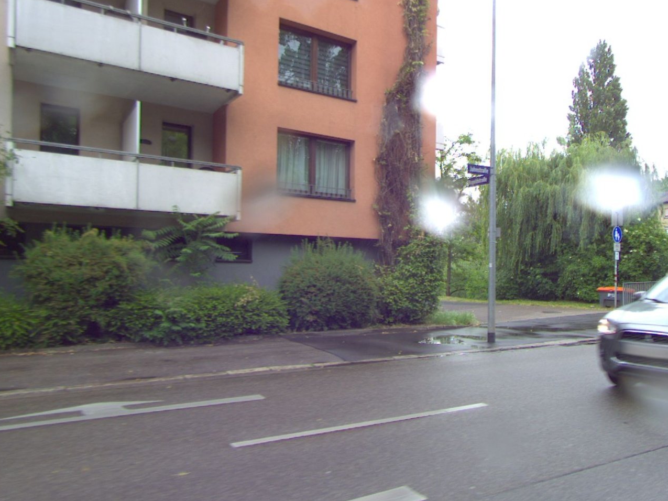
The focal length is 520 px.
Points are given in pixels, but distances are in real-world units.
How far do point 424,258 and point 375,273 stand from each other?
56.4 inches

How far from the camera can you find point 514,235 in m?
24.7

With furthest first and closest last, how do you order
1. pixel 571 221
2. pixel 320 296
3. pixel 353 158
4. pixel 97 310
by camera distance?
1. pixel 571 221
2. pixel 353 158
3. pixel 320 296
4. pixel 97 310

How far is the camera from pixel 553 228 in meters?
23.2

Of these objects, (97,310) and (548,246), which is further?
(548,246)

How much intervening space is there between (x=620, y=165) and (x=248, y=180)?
17228 millimetres

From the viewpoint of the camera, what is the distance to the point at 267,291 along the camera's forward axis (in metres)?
11.7

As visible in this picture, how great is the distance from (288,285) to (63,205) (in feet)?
15.8

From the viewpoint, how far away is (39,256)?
9.26m

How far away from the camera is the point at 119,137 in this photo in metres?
12.4

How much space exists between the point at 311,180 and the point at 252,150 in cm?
190

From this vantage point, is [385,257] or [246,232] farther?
[385,257]

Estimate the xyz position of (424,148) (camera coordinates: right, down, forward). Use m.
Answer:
(2.82, -3.04, 15.95)

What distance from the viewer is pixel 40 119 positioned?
1175 cm

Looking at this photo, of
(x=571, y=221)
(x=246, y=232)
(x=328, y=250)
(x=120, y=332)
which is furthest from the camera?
(x=571, y=221)

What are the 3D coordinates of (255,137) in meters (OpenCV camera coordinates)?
(-1.95, -2.74, 13.11)

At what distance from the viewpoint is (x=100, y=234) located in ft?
32.7

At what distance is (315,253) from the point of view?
40.7 feet

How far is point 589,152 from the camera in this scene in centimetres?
2442

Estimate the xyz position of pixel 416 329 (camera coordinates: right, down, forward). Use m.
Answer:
(2.13, 1.93, 13.07)

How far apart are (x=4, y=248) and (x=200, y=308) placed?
4.26 metres

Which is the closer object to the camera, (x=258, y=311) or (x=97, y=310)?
(x=97, y=310)

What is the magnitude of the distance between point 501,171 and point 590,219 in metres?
4.99
